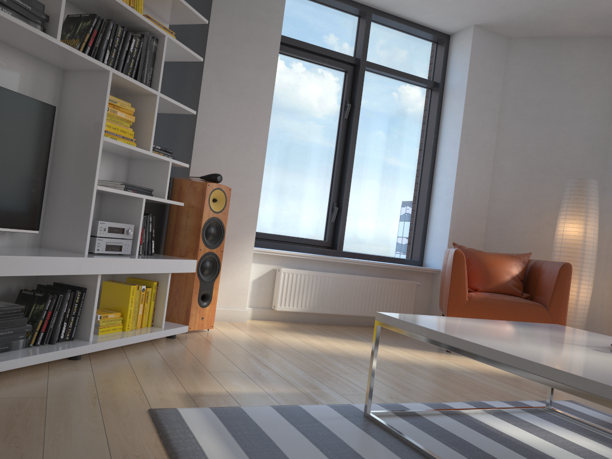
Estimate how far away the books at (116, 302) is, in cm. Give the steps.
Edges: (123, 282), (123, 330)
Real span: about 27.3 cm
Span in pixels = 330 - 282 = 48 px
Focal length: about 530 px
Distance from the camera = focal length * real span / span in pixels = 530 * 27.3 / 48 = 301.4 cm
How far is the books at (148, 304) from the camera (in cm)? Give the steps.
Edges: (142, 278), (142, 327)
Real span: about 29.4 cm
Span in pixels = 327 - 278 = 49 px
Distance from the camera = focal length * real span / span in pixels = 530 * 29.4 / 49 = 318.0 cm
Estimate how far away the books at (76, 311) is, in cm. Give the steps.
Edges: (72, 285), (63, 340)
Real span: about 27.9 cm
Span in pixels = sqrt((72 - 63)^2 + (340 - 285)^2) = 56 px
Distance from the camera = focal length * real span / span in pixels = 530 * 27.9 / 56 = 264.1 cm
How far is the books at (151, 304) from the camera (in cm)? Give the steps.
Edges: (144, 279), (140, 327)
Real span: about 29.3 cm
Span in pixels = sqrt((144 - 140)^2 + (327 - 279)^2) = 48 px
Distance from the camera = focal length * real span / span in pixels = 530 * 29.3 / 48 = 323.5 cm
